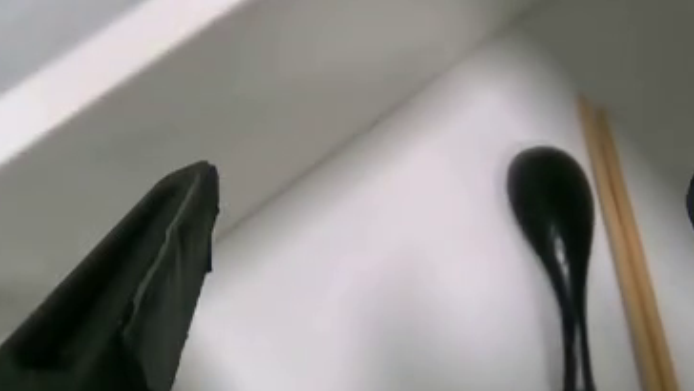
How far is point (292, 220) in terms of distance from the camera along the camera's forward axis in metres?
0.322

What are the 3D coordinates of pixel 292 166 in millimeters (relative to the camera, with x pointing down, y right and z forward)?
(-14, -25, 304)

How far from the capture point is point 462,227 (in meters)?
0.315

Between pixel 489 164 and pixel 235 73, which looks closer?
pixel 235 73

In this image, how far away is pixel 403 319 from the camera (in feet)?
1.003

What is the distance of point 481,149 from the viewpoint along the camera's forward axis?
322mm

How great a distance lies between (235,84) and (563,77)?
18.8 cm

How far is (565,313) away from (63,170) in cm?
21.1

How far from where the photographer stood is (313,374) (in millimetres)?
302

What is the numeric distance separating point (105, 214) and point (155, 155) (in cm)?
2.8

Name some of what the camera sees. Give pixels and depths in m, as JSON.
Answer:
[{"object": "black spoon", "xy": [561, 298], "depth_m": 0.279}]

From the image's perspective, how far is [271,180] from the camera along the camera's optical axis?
0.983ft

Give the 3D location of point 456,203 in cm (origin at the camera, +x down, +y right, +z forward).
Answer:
(0.4, 5.7, 31.9)

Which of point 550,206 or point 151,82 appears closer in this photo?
point 151,82

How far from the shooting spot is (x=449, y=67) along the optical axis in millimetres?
323

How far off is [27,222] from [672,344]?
0.882ft

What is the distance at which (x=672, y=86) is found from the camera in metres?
0.308
